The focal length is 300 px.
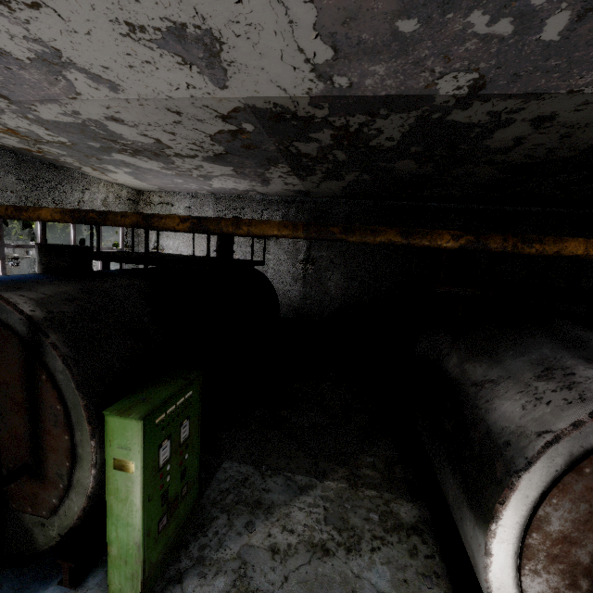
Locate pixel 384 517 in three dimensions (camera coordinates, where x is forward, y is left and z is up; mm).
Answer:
(5051, -1507, -3764)

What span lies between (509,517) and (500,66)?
5126 millimetres

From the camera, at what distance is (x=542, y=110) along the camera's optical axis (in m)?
4.82

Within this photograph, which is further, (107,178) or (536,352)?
(107,178)

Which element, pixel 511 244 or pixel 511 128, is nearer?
pixel 511 244

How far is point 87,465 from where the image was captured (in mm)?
3381

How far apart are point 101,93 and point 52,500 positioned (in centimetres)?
638

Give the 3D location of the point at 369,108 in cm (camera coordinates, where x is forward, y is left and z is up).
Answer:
(518, -127, 328)

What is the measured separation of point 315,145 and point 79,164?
920 centimetres

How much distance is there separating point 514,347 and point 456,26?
3.79 metres

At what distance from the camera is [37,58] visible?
175 inches

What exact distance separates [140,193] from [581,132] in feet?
55.0

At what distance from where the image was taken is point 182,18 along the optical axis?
3.42 meters

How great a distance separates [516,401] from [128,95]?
7.46 meters

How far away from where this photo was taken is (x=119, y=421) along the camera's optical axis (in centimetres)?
324

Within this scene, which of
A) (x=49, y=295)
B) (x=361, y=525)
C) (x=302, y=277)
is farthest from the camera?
(x=302, y=277)

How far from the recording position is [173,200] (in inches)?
595

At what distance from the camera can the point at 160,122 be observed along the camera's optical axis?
646 centimetres

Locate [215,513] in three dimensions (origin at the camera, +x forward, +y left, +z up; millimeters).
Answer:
(4879, 1334, -3575)

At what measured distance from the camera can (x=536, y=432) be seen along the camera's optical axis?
2.62m

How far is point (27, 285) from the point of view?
3723mm

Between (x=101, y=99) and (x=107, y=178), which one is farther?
(x=107, y=178)

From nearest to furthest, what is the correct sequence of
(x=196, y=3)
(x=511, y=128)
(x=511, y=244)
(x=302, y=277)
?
1. (x=511, y=244)
2. (x=196, y=3)
3. (x=511, y=128)
4. (x=302, y=277)
